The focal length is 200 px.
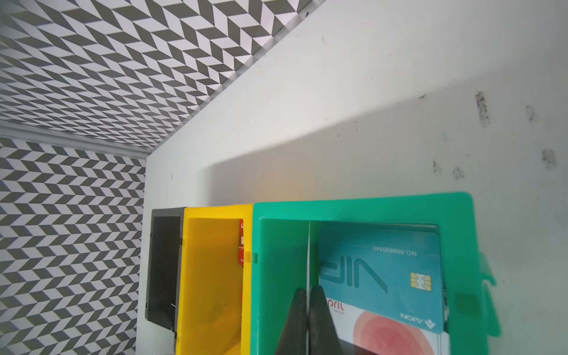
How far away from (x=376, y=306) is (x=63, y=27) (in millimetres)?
474

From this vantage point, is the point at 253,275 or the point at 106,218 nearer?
the point at 253,275

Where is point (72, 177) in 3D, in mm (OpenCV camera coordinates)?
(-631, -19, 563)

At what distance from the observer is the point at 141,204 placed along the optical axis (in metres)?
0.671

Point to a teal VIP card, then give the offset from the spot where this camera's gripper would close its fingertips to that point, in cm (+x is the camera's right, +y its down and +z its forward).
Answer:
(384,271), offset (5.7, 0.1, 3.2)

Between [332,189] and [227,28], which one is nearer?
[332,189]

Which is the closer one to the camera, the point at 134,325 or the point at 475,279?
the point at 475,279

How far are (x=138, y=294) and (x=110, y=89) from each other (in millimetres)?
571

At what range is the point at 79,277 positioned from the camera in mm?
543

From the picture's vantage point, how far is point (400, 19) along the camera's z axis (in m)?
0.168

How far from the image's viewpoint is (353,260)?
141 mm

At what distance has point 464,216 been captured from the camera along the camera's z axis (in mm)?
66

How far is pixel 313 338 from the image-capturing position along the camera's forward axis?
66mm

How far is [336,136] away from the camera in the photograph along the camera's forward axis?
0.641 ft

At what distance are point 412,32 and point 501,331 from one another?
0.200 metres

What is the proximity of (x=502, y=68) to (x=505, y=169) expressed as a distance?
0.060 meters

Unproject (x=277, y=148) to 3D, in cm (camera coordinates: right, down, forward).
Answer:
(-2.1, -4.1, 24.9)

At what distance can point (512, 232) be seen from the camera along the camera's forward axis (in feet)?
0.373
